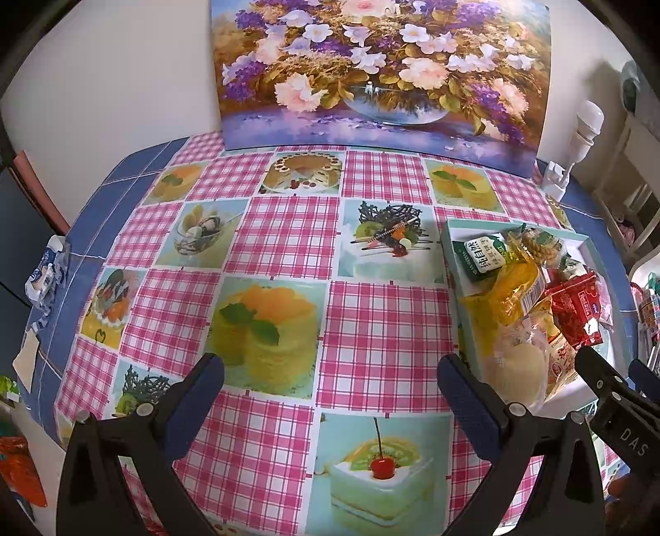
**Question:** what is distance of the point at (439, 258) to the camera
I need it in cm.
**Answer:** 26.0

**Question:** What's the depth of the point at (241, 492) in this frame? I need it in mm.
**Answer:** 152

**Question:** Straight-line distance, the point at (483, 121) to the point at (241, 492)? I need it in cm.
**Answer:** 57.4

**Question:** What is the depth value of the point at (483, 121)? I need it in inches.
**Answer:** 11.7

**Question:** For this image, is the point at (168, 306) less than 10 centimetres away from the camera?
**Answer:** no

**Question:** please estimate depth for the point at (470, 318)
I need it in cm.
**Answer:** 19.3

